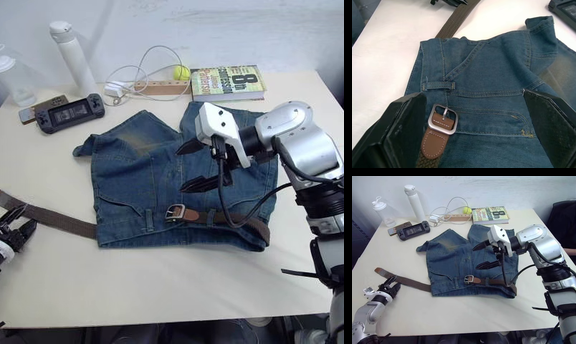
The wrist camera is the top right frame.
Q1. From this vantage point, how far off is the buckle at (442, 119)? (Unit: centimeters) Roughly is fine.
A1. 19 centimeters.

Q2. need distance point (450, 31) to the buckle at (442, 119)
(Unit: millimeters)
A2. That's roughly 199 millimeters.

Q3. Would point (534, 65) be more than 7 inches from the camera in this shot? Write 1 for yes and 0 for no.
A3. 1

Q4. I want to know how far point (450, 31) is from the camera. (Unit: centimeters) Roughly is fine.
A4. It's 31 centimeters away.

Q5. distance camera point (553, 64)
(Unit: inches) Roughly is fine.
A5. Depth: 12 inches.

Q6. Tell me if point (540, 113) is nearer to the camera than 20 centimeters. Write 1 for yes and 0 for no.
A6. 1

